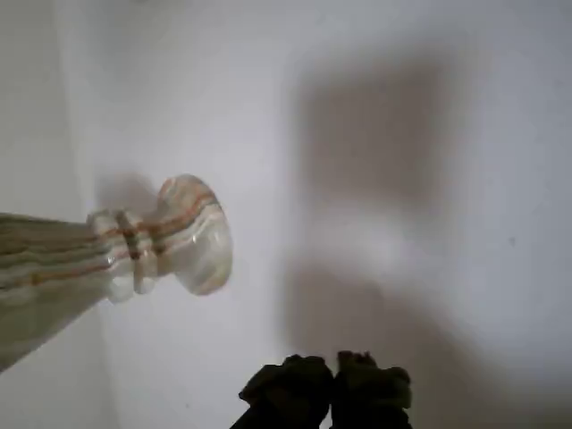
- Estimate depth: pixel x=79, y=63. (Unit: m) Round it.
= 0.28
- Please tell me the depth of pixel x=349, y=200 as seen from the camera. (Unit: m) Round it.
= 0.12
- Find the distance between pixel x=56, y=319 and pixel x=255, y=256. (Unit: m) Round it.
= 0.09
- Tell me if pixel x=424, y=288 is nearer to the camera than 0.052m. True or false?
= False.
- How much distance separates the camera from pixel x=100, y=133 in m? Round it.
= 0.28
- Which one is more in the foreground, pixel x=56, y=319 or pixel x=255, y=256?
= pixel x=56, y=319
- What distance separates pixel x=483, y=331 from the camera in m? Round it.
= 0.10
